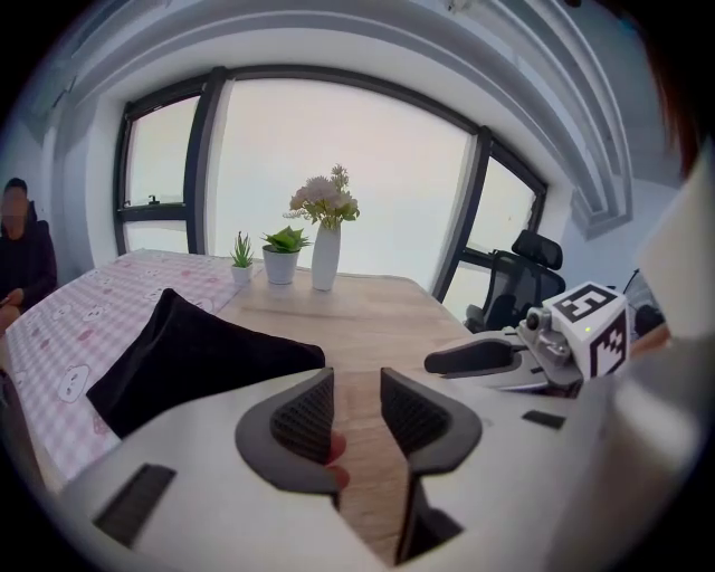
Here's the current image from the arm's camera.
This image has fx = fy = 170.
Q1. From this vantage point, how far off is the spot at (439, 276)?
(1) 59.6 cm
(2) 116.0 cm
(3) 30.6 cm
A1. (2) 116.0 cm

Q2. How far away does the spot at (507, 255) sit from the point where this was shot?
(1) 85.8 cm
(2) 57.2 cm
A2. (1) 85.8 cm

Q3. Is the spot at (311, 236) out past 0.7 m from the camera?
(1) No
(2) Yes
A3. (2) Yes

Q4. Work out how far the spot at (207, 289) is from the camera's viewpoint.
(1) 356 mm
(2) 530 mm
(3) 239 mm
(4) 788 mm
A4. (1) 356 mm

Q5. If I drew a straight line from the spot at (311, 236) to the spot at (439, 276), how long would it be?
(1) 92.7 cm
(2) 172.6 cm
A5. (1) 92.7 cm

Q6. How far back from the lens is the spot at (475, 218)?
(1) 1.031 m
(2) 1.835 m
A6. (1) 1.031 m

